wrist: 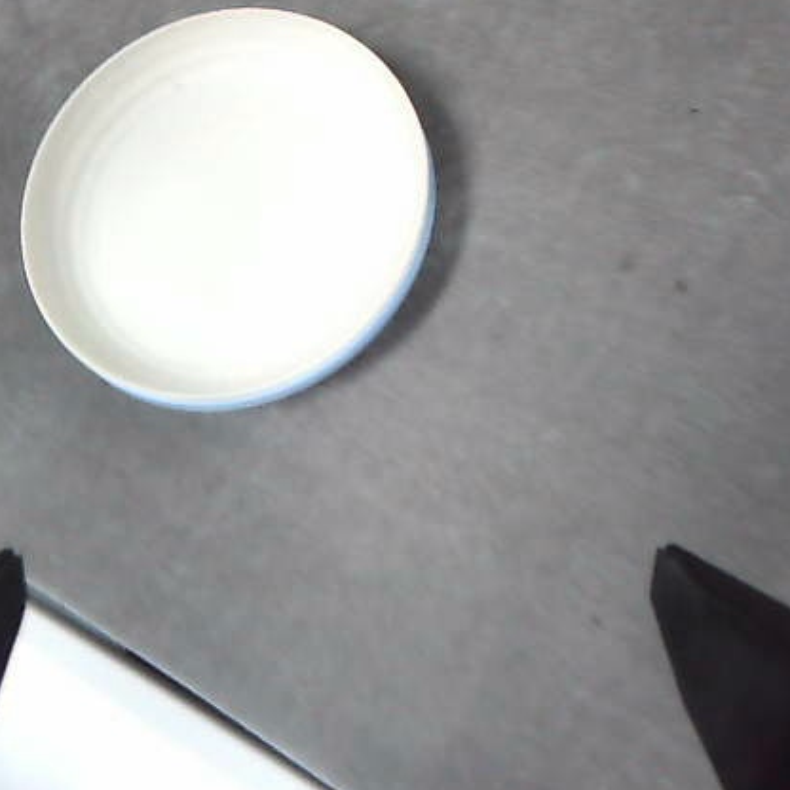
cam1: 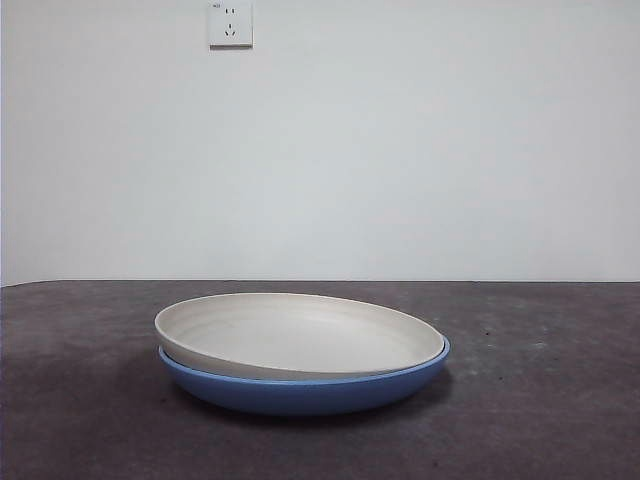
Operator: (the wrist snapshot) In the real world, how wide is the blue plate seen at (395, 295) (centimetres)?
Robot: 20.0 centimeters
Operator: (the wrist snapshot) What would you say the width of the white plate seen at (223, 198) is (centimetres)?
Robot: 20.0 centimeters
